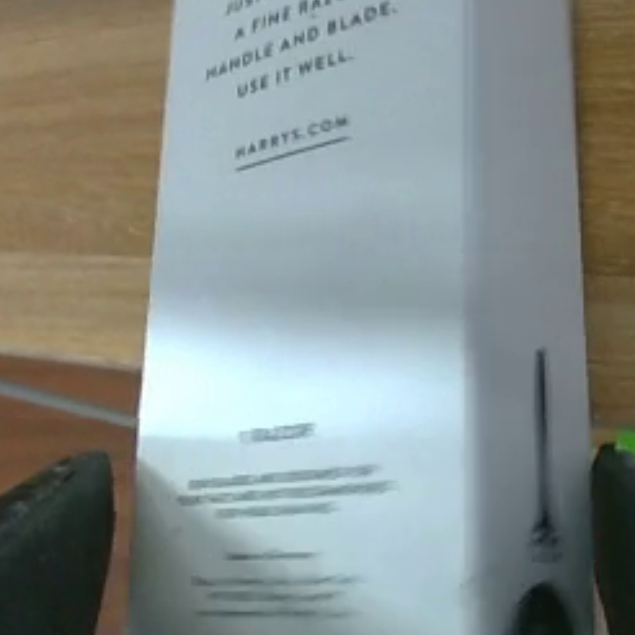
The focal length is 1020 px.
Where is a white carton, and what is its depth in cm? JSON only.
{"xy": [362, 463], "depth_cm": 13.0}
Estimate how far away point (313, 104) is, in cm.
14.6
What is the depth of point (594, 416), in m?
0.149
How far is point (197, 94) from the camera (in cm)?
16.0
